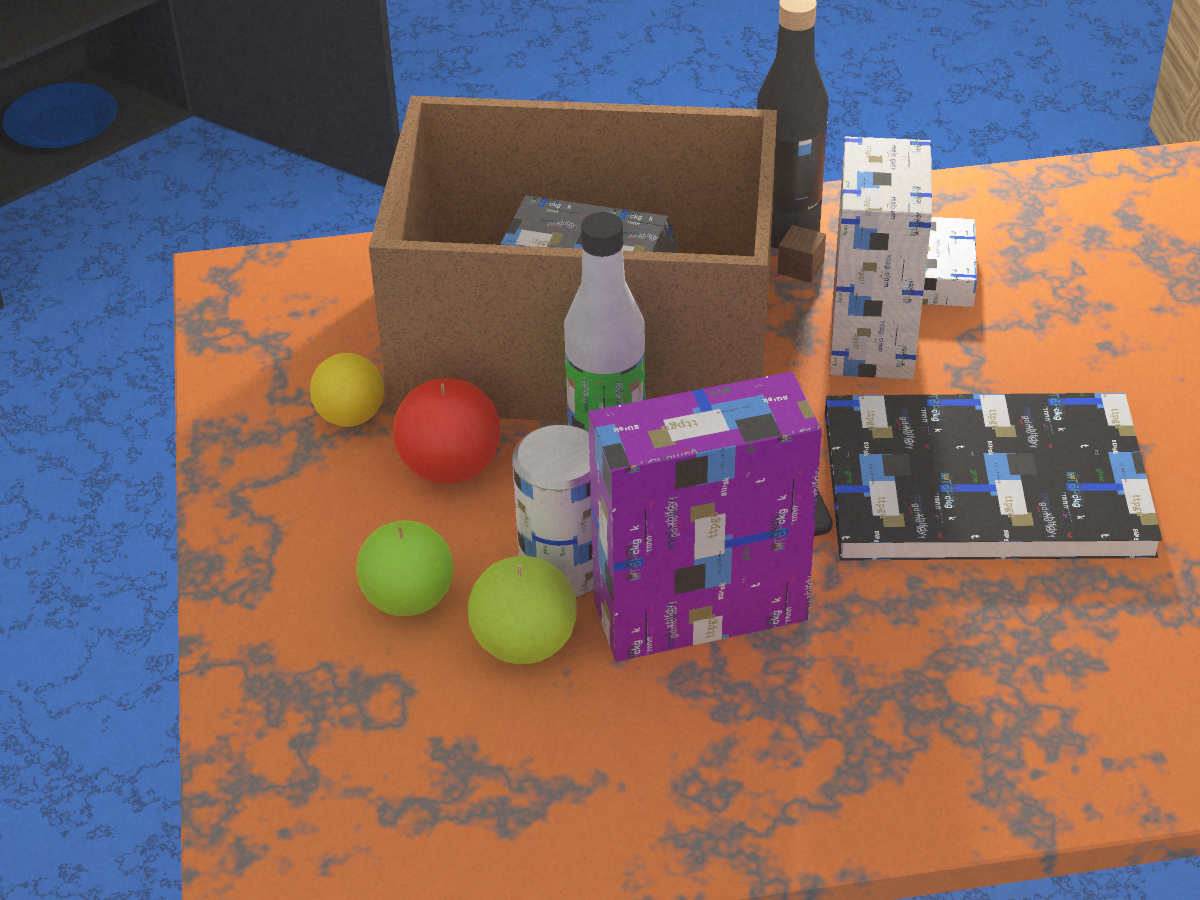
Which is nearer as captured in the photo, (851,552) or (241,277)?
(851,552)

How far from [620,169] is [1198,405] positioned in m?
0.507

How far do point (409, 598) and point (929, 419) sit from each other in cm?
44.3

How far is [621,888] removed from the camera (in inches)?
54.19

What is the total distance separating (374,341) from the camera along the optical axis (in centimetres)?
177.3

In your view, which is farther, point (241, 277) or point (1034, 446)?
point (241, 277)

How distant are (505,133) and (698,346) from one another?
0.262 metres

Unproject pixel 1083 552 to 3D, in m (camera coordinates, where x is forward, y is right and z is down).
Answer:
(1.577, 0.361, 0.077)

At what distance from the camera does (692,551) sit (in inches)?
57.29

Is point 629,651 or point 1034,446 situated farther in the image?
point 1034,446

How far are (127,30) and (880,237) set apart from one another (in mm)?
1802

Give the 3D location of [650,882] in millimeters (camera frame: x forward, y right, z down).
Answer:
(1379, 33, 283)

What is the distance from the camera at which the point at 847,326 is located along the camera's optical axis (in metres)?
1.693

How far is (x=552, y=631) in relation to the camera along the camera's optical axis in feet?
4.843

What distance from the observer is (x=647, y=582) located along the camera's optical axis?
4.806ft

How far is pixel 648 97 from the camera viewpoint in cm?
310.7

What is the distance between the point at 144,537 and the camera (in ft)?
8.136

